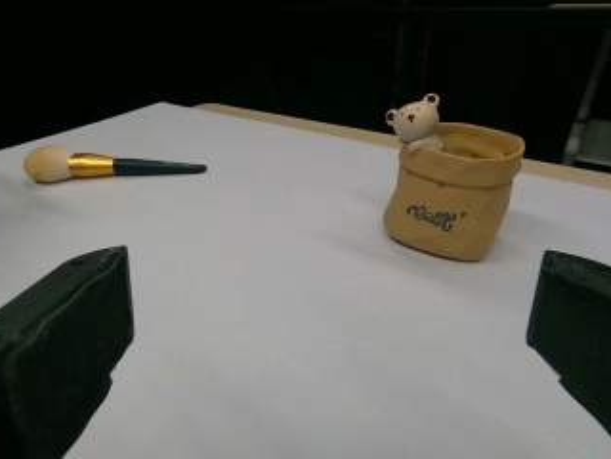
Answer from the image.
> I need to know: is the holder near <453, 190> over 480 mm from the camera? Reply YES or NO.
NO
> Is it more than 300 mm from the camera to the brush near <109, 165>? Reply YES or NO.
YES
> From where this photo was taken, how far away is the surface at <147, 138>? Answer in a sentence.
The surface at <147, 138> appears at a camera distance of 540 mm.
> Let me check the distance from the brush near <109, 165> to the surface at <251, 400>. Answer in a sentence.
The Euclidean distance from the brush near <109, 165> to the surface at <251, 400> measures 328 mm.
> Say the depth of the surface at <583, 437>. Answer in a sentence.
Relative to the camera, the surface at <583, 437> sits at a depth of 184 mm.
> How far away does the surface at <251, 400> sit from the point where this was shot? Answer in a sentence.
The depth of the surface at <251, 400> is 203 mm.
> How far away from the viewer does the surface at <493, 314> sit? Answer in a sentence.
The distance from the camera to the surface at <493, 314> is 250 mm.
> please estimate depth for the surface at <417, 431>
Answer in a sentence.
The depth of the surface at <417, 431> is 188 mm.
